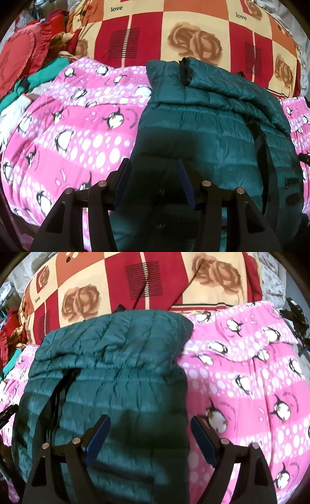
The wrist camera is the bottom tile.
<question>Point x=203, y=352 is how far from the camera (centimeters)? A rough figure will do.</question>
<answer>24 centimeters</answer>
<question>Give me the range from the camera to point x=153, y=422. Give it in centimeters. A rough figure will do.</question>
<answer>14 centimeters</answer>
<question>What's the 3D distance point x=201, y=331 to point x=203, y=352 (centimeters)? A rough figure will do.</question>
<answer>8 centimeters</answer>
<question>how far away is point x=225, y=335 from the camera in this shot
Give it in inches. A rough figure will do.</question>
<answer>10 inches</answer>
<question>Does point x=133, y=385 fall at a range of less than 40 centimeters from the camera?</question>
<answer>yes</answer>
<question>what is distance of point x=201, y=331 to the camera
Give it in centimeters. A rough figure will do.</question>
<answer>28 centimeters</answer>
